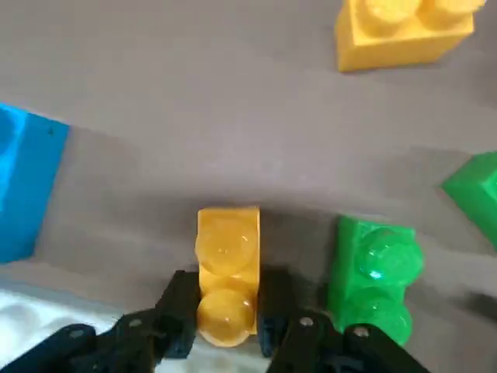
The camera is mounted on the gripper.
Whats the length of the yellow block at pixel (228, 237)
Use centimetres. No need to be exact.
I'd say 6 cm.
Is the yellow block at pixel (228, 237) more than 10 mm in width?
Yes
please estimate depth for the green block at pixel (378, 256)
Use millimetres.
Roughly 144 mm.
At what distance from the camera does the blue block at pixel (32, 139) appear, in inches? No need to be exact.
About 7 in.
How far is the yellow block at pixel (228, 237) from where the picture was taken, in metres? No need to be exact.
0.12 m from the camera.
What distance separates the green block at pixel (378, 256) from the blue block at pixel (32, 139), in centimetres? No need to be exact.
It comes to 20 cm.
